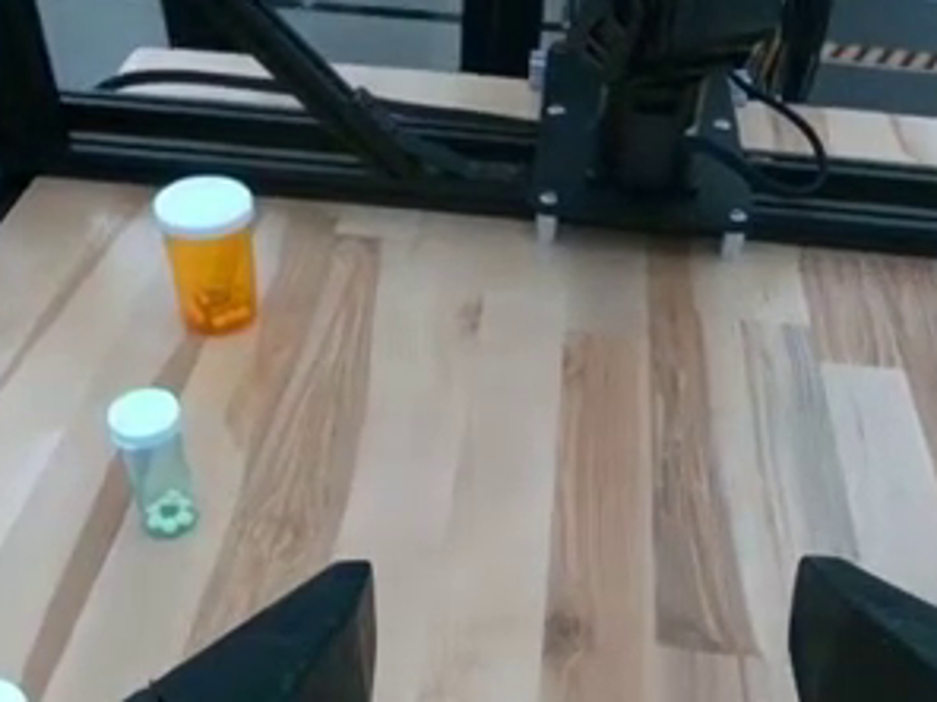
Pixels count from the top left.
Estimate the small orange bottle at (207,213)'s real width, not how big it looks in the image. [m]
0.038 meters.
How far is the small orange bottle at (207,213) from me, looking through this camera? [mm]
481 millimeters.
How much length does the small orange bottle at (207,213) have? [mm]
76 millimeters.
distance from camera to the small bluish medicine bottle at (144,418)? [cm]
38.6 centimeters.
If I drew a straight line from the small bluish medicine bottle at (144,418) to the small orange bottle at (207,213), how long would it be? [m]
0.136 meters.
